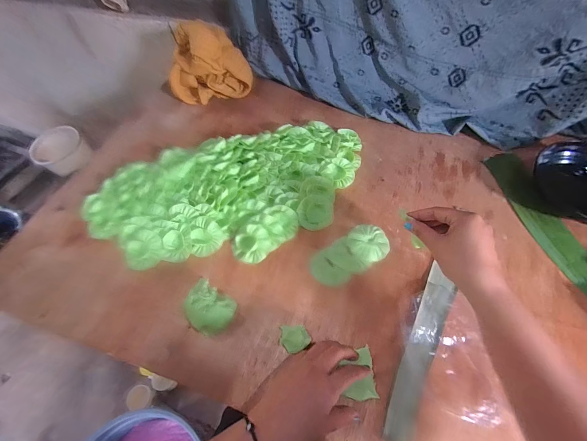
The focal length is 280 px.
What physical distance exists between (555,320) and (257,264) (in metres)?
0.472

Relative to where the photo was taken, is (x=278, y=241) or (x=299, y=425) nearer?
(x=299, y=425)

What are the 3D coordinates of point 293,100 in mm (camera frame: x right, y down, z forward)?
(-1, -309, 717)

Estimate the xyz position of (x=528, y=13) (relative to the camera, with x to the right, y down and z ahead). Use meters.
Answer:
(0.429, -0.378, 0.506)

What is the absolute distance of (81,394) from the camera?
1.013m

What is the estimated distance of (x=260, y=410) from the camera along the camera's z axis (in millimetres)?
321

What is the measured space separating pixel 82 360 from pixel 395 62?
1432mm

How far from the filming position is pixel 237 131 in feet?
2.285

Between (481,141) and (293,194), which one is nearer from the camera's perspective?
(293,194)

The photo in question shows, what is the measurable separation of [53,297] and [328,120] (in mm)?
654

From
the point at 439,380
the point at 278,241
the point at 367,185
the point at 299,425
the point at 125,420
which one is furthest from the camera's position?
the point at 125,420

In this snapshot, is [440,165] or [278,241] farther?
[440,165]

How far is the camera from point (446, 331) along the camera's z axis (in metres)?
0.415

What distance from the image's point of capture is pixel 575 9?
18.46 inches

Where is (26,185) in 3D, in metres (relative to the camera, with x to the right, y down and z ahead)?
(-1.552, -0.205, 1.617)

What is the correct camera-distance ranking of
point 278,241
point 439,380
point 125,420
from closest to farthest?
point 439,380, point 278,241, point 125,420

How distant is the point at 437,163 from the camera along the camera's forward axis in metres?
0.584

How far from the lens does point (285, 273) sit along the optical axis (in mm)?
470

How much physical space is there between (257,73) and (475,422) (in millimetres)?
839

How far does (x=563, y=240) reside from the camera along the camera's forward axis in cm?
47.8

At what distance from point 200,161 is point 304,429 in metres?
0.509

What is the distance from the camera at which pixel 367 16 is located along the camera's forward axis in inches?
23.68

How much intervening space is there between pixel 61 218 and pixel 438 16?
88.2cm
